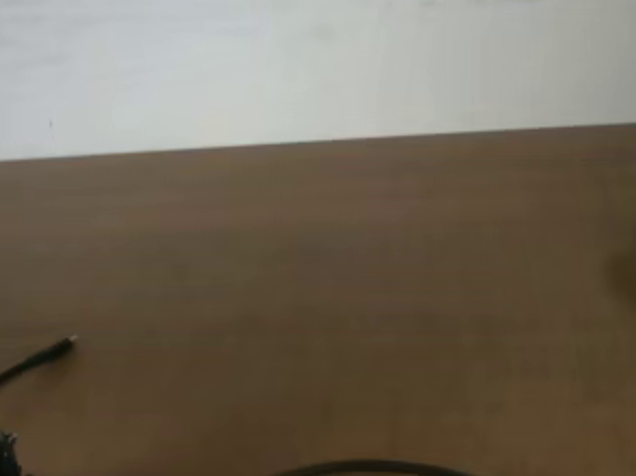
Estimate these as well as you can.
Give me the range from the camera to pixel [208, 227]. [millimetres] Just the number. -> 528
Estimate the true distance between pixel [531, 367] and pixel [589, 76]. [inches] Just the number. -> 12.9
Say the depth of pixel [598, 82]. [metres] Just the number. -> 0.579
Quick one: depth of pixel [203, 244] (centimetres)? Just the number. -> 50.6
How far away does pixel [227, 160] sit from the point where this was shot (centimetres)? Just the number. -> 62.8
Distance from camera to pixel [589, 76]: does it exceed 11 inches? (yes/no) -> yes
